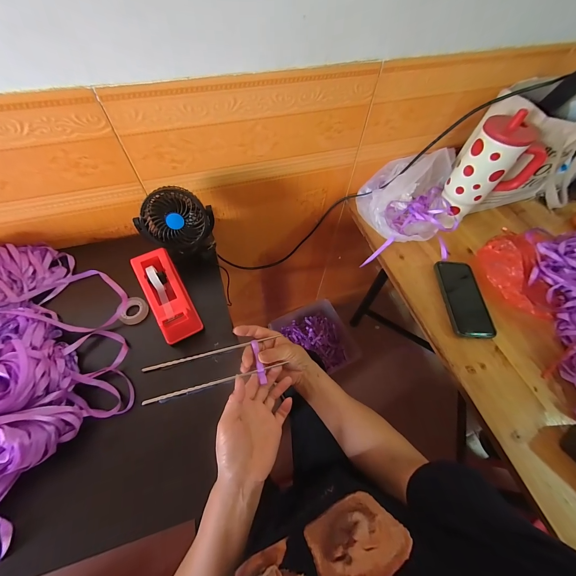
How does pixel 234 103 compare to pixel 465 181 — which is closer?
pixel 234 103

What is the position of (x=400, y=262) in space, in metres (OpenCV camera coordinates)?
(0.250, -0.057, 0.578)

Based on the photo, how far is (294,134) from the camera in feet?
1.649

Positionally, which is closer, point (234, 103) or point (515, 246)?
point (234, 103)

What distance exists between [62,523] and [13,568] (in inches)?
1.90

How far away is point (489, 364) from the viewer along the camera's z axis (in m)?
0.463

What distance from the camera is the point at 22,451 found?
30.5cm

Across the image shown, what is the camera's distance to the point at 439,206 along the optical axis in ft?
1.946

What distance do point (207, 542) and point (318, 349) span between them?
0.856 meters

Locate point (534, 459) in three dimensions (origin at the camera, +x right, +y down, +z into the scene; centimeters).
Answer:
(36.9, 25.7, 39.0)

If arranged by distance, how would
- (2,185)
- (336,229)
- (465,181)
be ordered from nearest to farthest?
(2,185) < (465,181) < (336,229)

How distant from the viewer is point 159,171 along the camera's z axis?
478mm

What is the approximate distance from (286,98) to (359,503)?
589 millimetres

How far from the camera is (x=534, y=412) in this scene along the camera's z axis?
1.396 ft

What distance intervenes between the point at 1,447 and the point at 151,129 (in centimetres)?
46.8

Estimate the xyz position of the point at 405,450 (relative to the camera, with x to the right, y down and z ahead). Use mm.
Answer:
(173, 239, 382)

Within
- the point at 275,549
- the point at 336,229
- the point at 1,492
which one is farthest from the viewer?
the point at 336,229

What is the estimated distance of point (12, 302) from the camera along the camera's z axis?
43.4 cm

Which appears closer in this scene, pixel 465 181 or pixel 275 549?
pixel 275 549

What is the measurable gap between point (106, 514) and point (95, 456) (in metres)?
0.073

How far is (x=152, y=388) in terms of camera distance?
0.411m

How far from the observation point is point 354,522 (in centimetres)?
27.0

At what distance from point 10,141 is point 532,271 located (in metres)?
0.942
